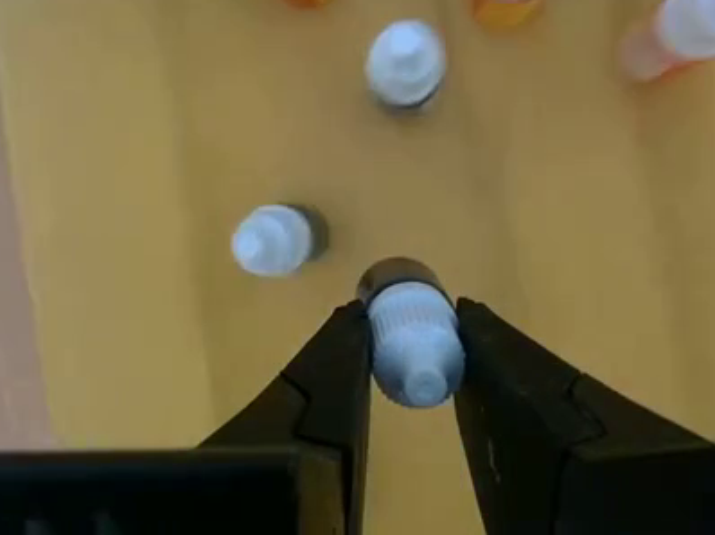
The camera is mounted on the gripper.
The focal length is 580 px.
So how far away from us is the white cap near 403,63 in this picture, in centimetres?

Somewhere near 13.1 cm.

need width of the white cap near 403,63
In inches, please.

About 0.7 in, judging by the image.

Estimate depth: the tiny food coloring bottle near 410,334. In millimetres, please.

About 87 mm from the camera.

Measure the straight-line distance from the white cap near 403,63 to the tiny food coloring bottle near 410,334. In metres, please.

~0.068 m

